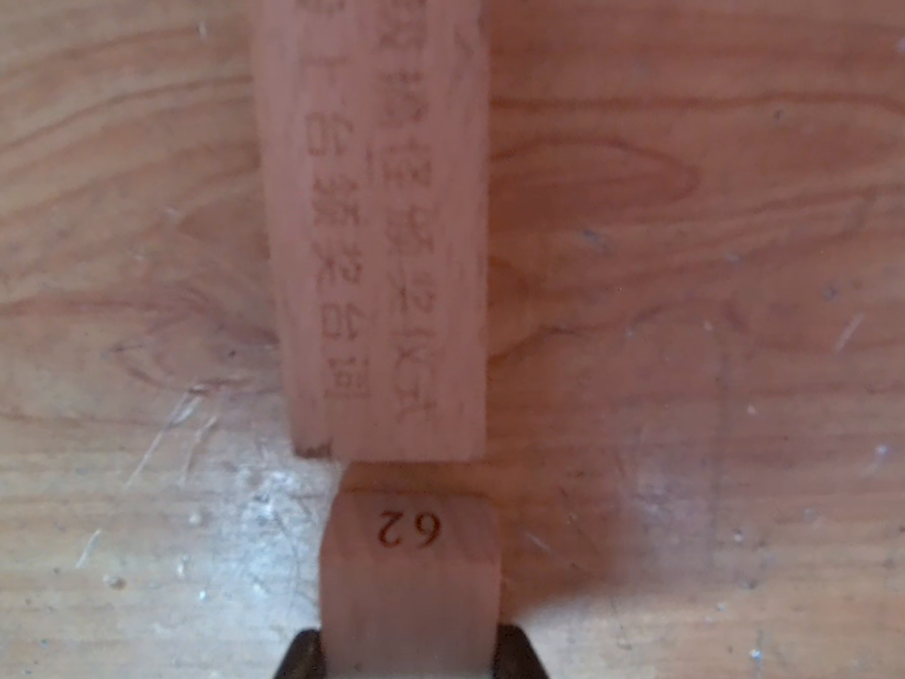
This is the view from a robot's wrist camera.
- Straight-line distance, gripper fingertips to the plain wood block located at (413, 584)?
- Roughly 22 mm
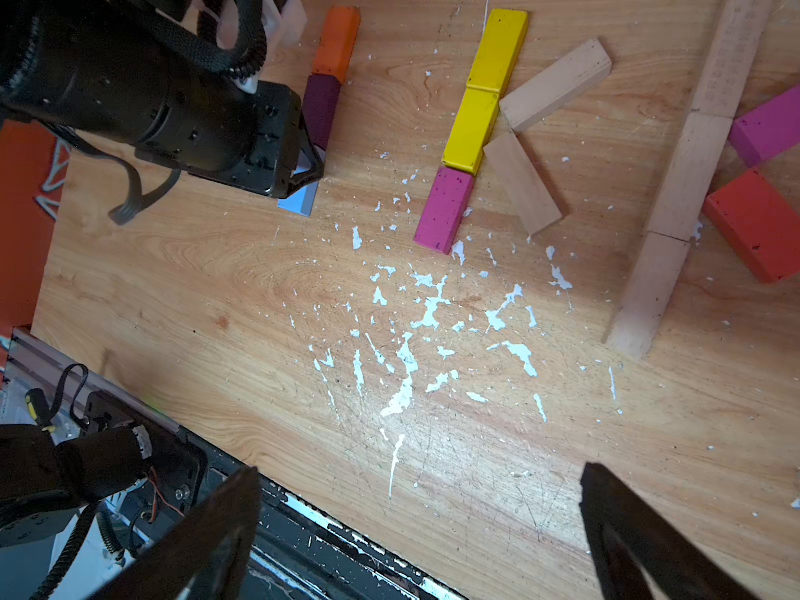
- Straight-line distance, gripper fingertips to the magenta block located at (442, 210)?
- Roughly 207 mm
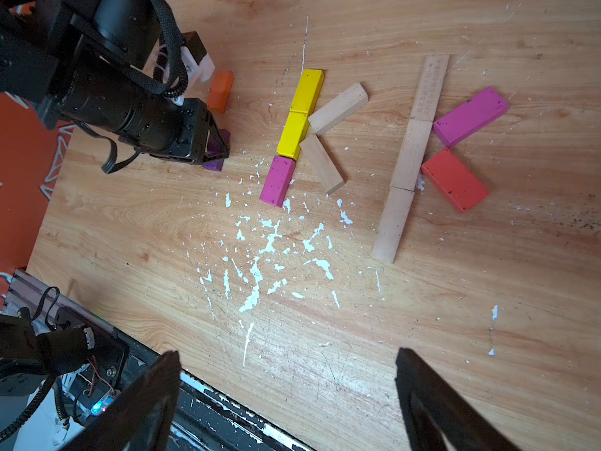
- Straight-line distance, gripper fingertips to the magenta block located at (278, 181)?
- Roughly 261 mm
